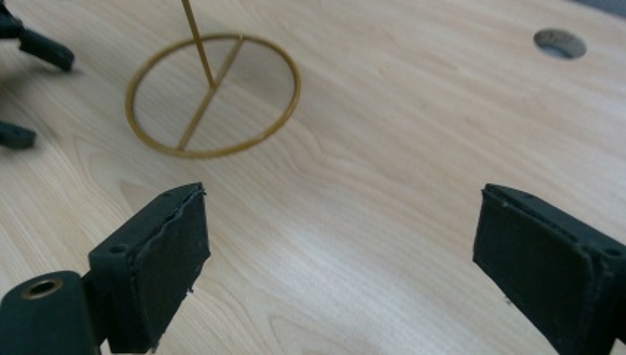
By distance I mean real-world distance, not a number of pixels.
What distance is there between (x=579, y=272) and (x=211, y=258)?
0.195 meters

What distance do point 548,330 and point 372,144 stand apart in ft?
0.659

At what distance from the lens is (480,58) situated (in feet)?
1.036

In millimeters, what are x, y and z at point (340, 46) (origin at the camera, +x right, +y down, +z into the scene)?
(28, -133, 327)

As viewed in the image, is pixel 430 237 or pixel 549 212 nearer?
pixel 549 212

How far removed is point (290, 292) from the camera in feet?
0.660

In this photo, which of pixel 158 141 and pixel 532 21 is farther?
pixel 532 21

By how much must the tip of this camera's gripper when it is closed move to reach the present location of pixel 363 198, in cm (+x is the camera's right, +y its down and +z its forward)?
(2.9, 0.9, 12.3)

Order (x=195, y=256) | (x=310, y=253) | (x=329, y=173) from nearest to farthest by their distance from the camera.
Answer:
(x=195, y=256) → (x=310, y=253) → (x=329, y=173)

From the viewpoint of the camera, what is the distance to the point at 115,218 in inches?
9.05

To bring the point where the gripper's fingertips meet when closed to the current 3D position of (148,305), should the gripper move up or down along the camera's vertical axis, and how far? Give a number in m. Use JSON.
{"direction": "down", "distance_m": 0.019}

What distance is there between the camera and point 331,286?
203mm

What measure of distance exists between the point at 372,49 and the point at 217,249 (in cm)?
24.2

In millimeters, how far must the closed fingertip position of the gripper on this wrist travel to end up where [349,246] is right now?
113

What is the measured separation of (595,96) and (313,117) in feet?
0.835

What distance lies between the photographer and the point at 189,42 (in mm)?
331

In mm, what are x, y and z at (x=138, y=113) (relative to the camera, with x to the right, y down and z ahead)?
(-155, -57, 283)

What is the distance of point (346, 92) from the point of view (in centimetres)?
29.3

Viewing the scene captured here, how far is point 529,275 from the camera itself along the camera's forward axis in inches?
2.97

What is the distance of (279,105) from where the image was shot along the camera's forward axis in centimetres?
28.5

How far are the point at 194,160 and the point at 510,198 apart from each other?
0.227 metres

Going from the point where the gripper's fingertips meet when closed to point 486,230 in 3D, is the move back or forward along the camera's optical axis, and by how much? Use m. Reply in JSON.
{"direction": "back", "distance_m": 0.023}

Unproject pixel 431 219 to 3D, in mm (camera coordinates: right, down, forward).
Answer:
(84, 30, 226)

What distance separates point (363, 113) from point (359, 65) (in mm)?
62

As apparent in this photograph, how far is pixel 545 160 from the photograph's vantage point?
25.2 cm

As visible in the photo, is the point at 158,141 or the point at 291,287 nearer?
the point at 291,287

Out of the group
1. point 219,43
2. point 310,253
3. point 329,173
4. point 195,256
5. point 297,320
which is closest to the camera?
point 195,256
